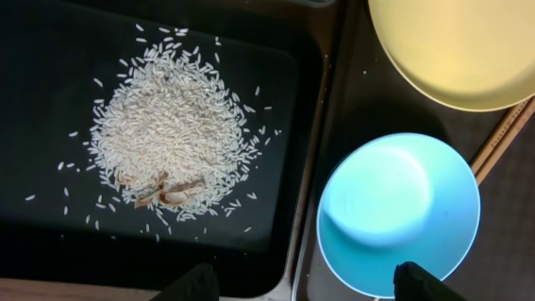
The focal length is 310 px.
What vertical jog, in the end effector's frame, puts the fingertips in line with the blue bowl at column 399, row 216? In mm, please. 79 down
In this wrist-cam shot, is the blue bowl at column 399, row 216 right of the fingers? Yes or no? yes
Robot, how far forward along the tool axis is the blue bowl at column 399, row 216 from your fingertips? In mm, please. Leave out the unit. 148
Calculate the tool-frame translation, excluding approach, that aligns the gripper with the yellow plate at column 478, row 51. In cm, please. 14 to the right; 5 up
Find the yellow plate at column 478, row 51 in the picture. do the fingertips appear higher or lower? lower
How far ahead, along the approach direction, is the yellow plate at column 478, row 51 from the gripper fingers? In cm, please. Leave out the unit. 19
